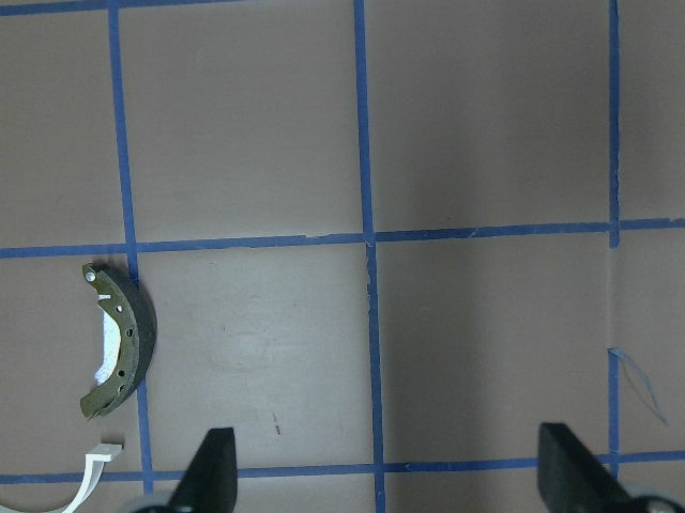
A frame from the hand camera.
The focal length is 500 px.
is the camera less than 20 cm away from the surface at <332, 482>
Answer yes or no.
no
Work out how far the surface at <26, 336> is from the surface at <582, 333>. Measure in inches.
22 in
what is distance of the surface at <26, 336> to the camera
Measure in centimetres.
51 cm
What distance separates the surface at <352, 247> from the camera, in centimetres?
50 cm
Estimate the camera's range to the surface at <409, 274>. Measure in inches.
20 in
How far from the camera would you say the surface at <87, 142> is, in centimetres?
49 cm
